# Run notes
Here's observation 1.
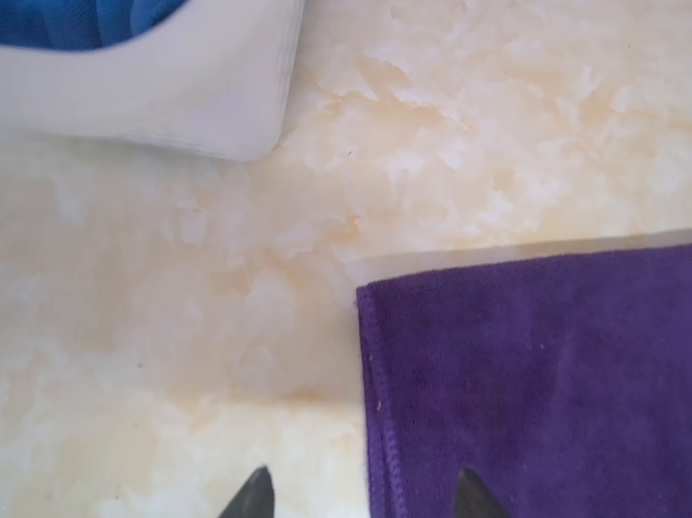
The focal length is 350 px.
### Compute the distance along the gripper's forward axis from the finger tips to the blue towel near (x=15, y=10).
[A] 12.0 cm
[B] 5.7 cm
A

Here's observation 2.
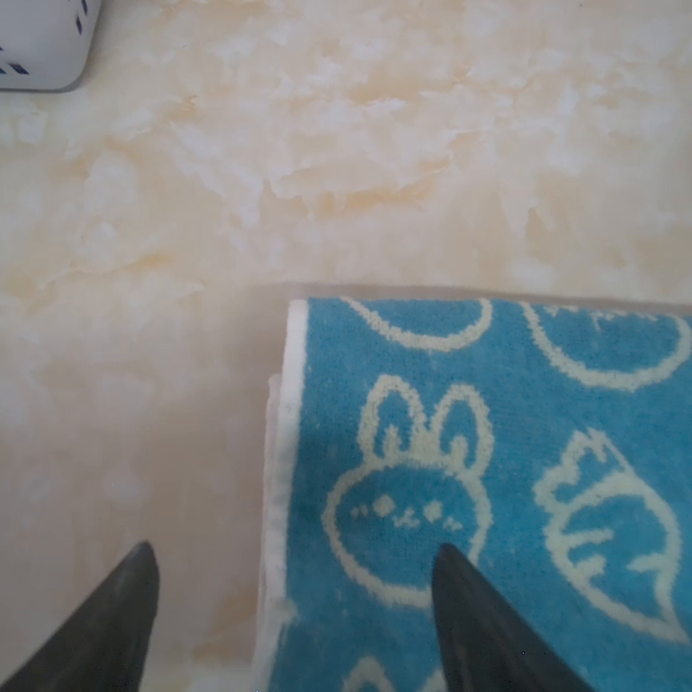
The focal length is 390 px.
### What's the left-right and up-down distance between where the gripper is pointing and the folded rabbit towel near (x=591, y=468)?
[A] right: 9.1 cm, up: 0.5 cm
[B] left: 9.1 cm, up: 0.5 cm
A

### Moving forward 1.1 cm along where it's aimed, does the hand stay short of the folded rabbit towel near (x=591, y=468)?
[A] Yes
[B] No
A

